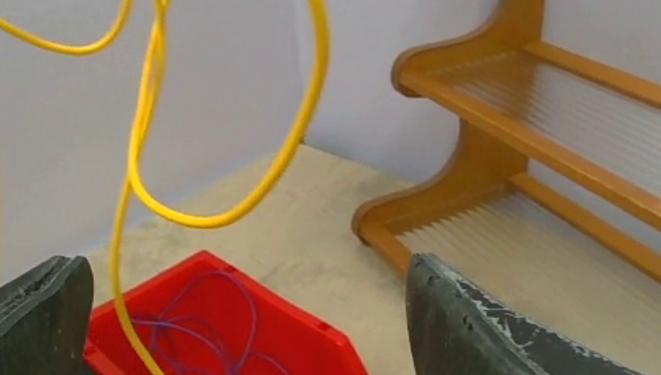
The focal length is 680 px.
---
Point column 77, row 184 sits 615 mm from the camera.
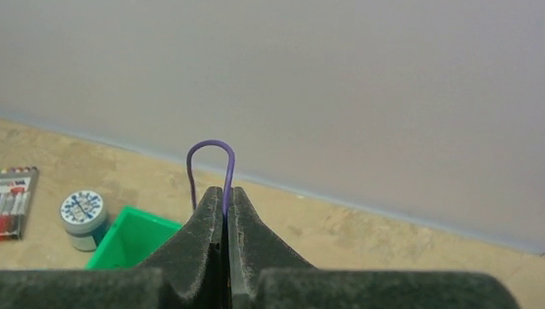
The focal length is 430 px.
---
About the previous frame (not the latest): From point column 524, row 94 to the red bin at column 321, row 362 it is 269 mm.
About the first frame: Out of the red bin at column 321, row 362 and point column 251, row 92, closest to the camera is the red bin at column 321, row 362.
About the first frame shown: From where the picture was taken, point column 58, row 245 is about 621 mm away.
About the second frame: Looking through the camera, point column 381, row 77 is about 541 mm away.
